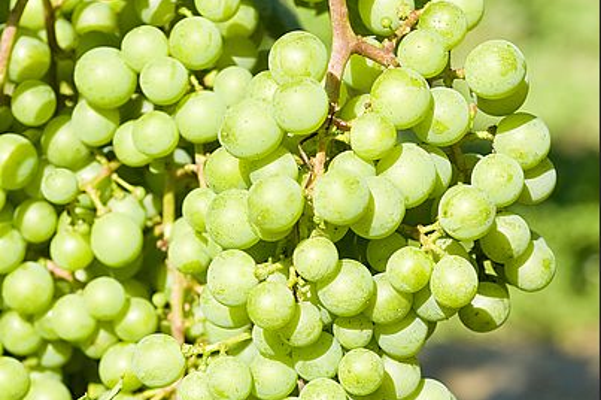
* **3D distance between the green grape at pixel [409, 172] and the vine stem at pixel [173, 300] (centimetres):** 8.1
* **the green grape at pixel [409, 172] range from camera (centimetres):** 44.2
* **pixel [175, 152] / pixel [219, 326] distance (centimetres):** 5.7
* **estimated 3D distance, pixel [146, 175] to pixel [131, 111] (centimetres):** 1.7
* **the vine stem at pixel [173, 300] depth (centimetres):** 49.4
